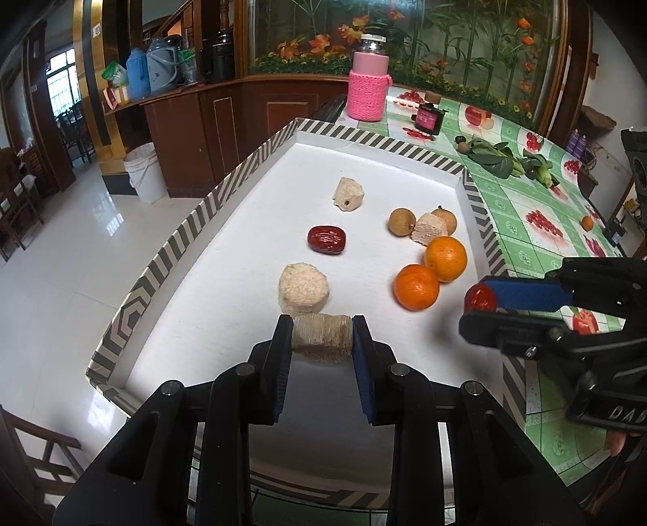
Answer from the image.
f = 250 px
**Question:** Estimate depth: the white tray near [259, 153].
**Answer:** Close to 20.9 centimetres.

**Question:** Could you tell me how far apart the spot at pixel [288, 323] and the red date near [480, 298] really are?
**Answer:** Straight line: 10.0 centimetres.

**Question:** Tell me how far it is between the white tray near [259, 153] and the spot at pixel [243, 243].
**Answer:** About 9.1 centimetres, straight-line.

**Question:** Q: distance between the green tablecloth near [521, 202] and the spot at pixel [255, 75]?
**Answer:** That's roughly 136.2 centimetres.

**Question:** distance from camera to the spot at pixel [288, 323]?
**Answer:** Maybe 10.8 centimetres.

